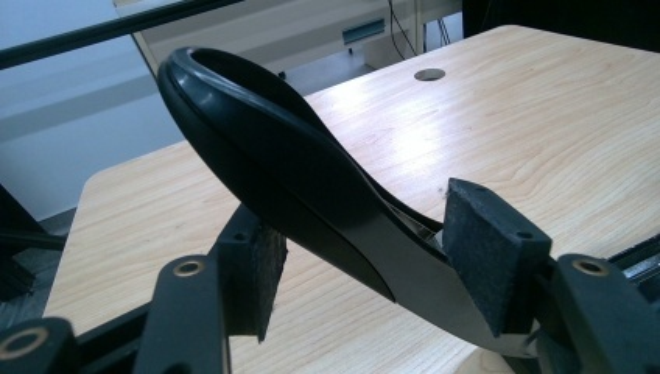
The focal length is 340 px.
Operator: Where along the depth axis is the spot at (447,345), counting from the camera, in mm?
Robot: About 226 mm.
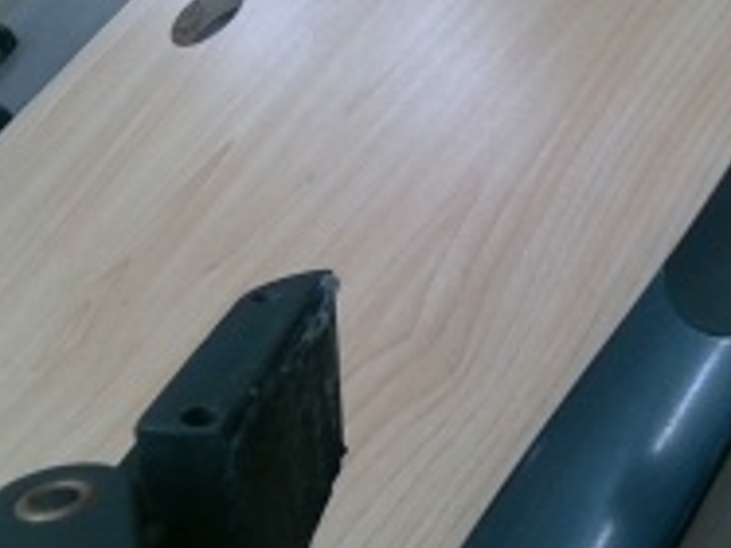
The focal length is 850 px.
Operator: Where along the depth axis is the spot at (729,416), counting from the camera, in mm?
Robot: About 134 mm.
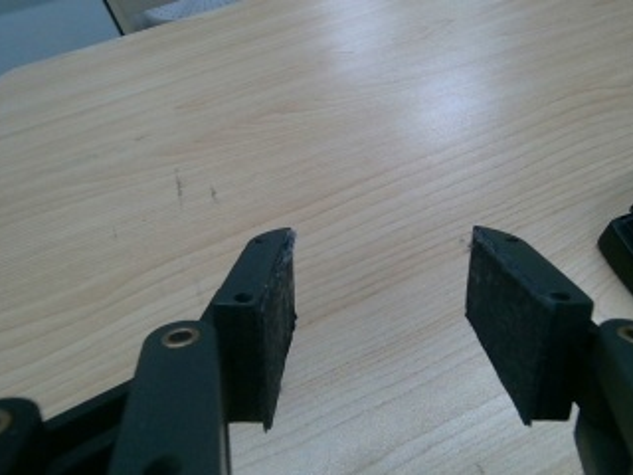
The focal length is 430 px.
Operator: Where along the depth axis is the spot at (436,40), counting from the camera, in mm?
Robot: About 358 mm.
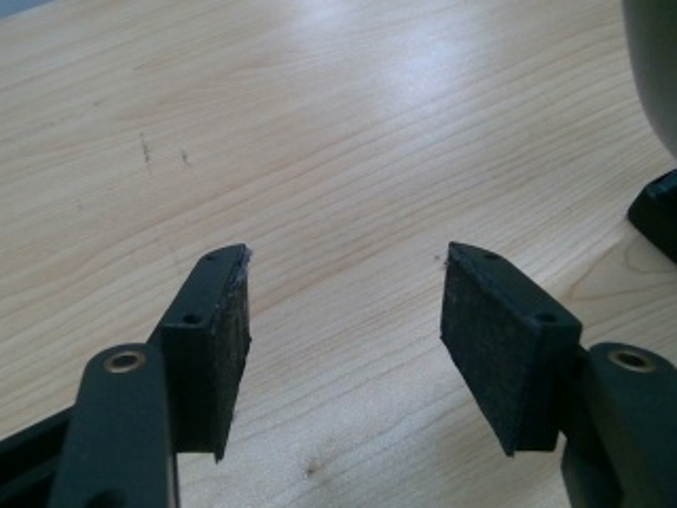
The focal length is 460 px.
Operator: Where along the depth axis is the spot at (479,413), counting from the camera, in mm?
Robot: About 161 mm.
